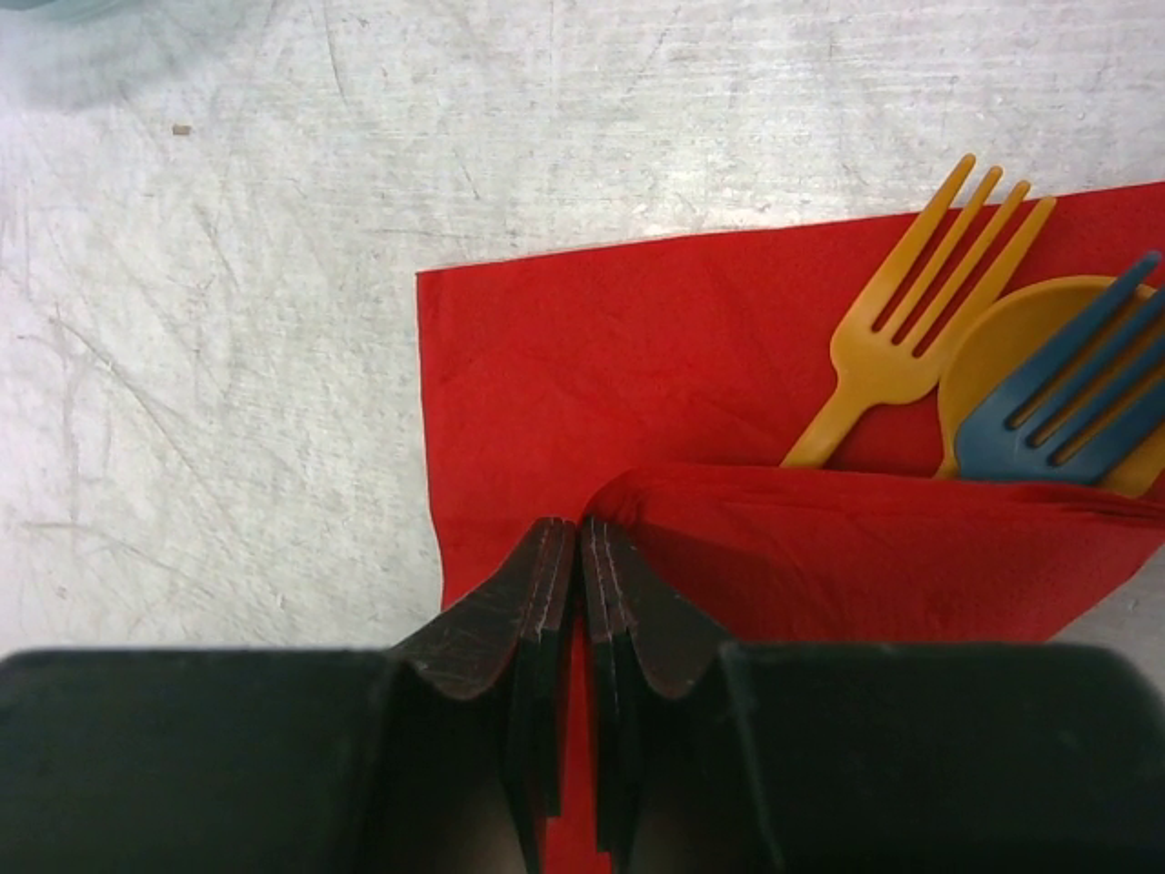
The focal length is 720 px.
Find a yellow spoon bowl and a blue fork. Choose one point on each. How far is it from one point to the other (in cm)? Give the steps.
Yellow spoon bowl: pixel (1016, 326), depth ≈ 13.0 cm
Blue fork: pixel (996, 450), depth ≈ 13.0 cm
Gap across the image ≈ 2.3 cm
Depth gap = 13.0 - 13.0 = 0.0 cm
Straight-line distance = √(gap across the image² + depth gap²) = √(2.3² + 0.0²) = 2.3 cm
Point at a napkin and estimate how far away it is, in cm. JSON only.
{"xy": [638, 383], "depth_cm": 17.4}
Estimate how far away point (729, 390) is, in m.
0.162
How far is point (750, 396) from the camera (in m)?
0.160
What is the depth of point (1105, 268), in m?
0.125
